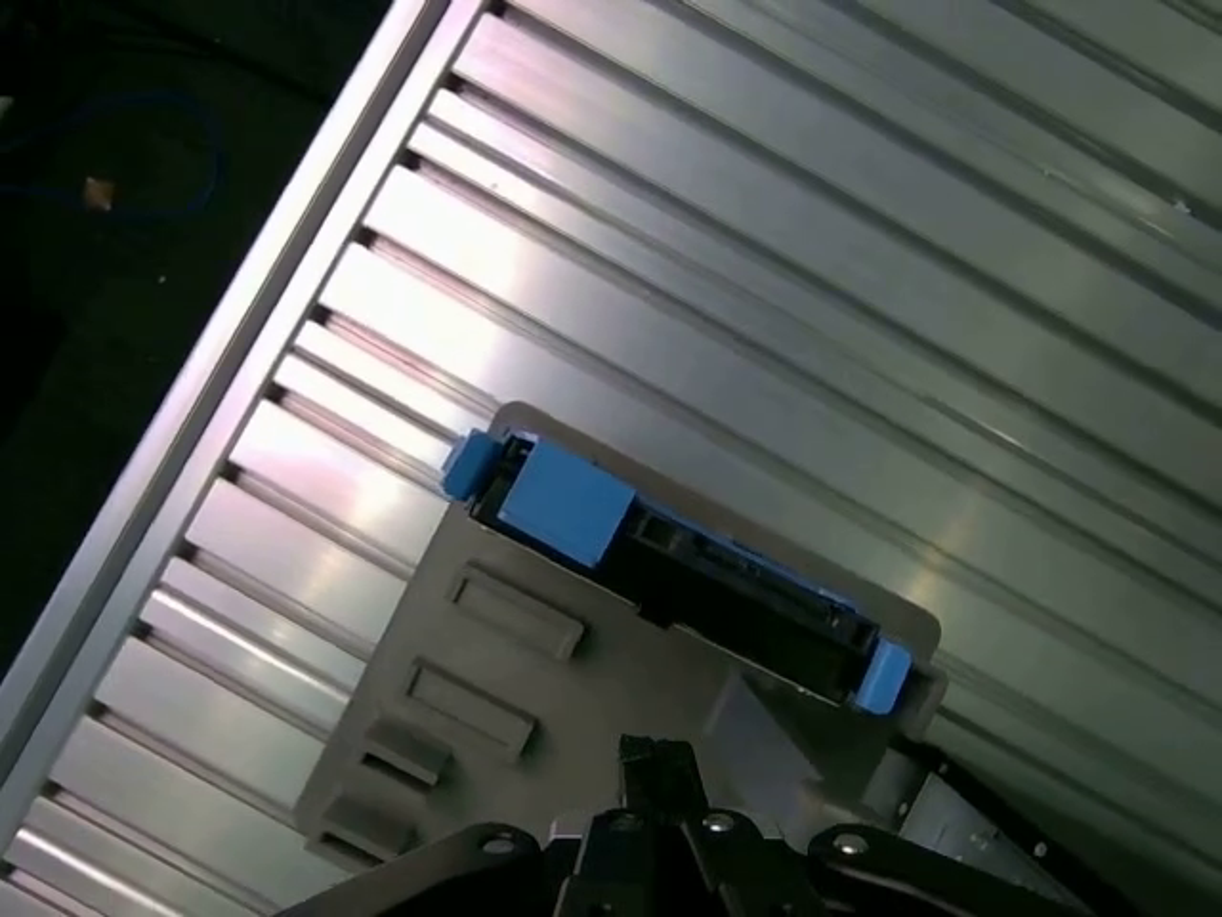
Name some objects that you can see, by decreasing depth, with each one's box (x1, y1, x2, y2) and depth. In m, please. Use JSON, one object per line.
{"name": "gray plastic tray", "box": [296, 405, 943, 867], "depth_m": 0.322}
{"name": "blue and black device", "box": [443, 432, 913, 714], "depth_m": 0.174}

